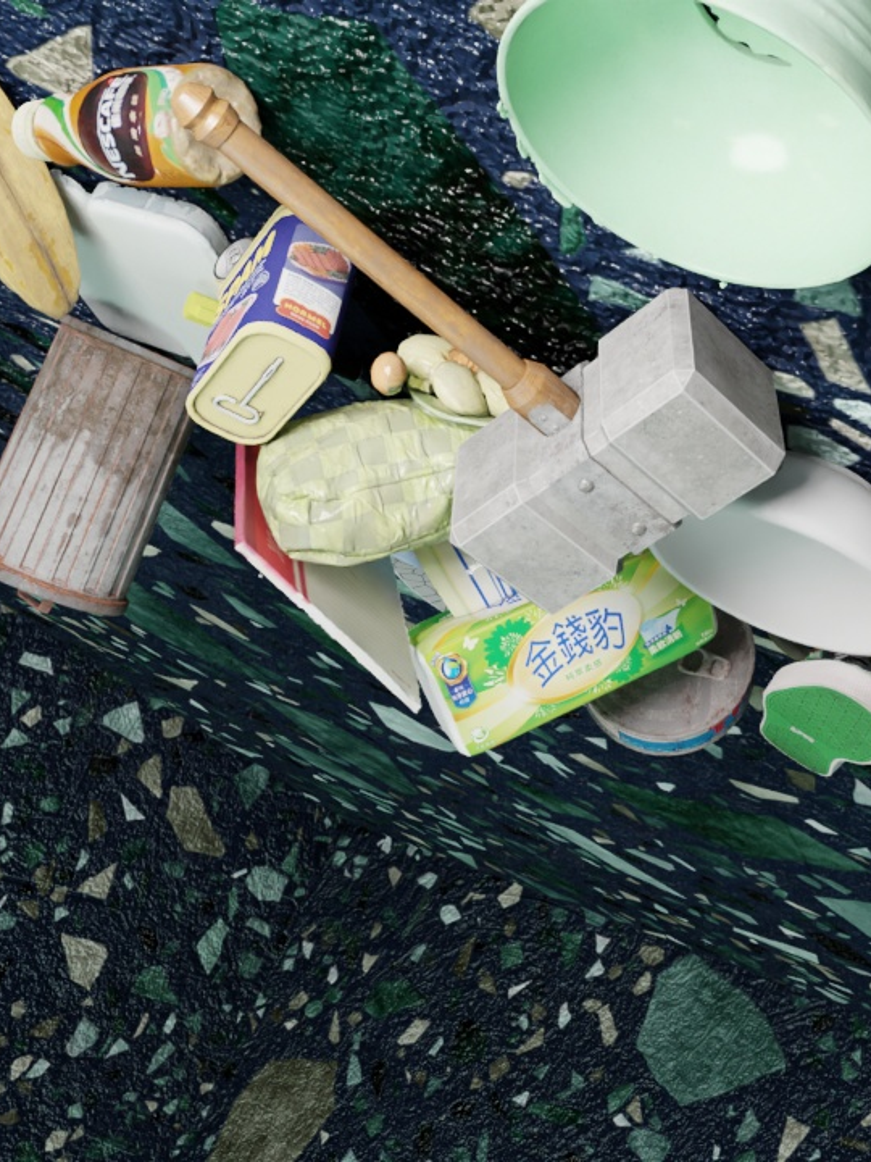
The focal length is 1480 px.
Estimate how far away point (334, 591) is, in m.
0.923
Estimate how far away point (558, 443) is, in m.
0.663
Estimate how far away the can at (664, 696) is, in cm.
107.9
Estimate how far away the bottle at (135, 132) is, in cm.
78.2
